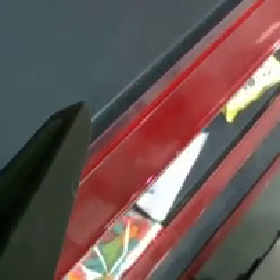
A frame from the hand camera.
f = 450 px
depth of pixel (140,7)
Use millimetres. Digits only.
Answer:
228
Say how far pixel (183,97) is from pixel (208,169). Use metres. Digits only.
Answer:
0.422
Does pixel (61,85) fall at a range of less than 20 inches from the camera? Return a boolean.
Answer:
true
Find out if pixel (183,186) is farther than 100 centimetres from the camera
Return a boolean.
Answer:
false
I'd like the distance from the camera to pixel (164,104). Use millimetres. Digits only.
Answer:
214
